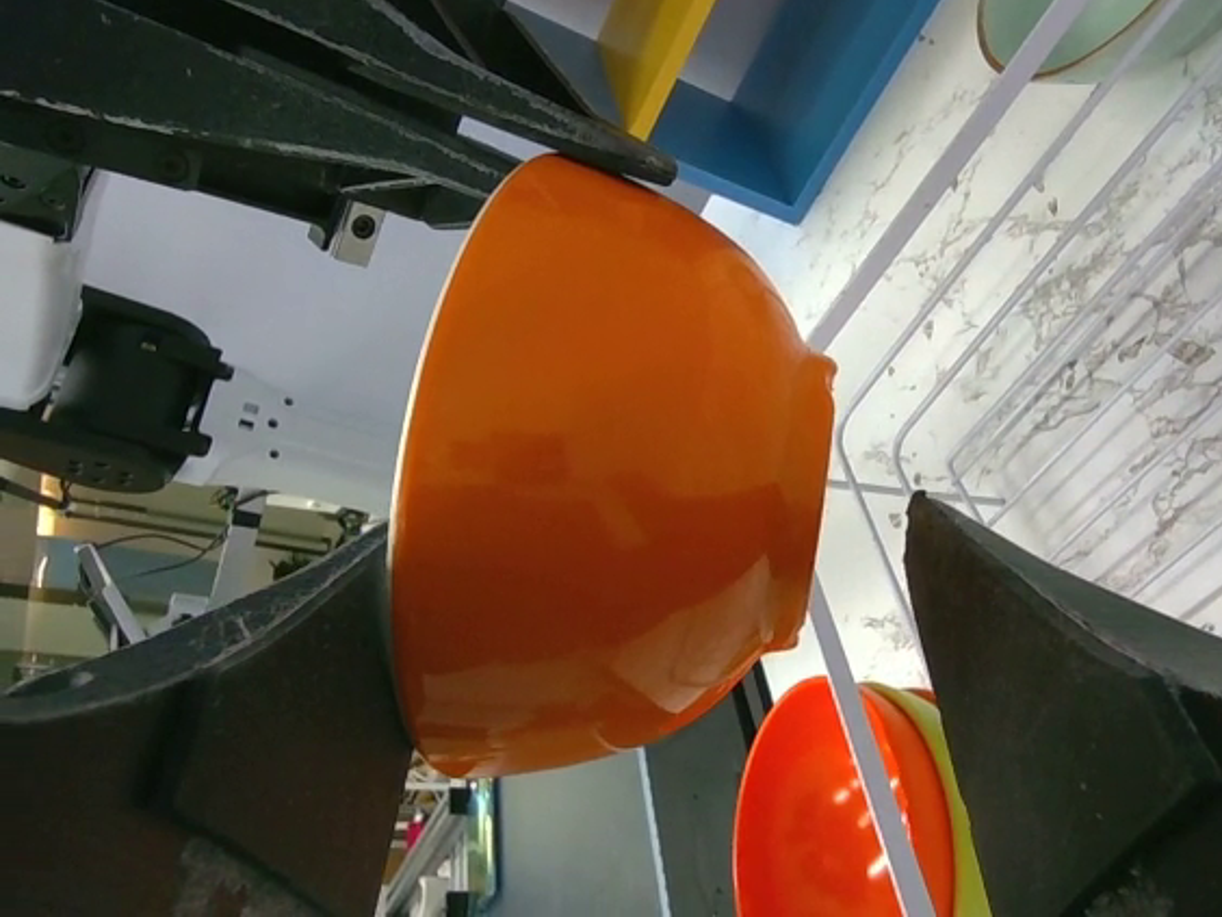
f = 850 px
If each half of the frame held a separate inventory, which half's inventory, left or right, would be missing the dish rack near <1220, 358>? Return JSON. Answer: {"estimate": "left"}
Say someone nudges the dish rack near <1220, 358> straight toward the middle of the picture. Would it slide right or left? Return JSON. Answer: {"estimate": "left"}
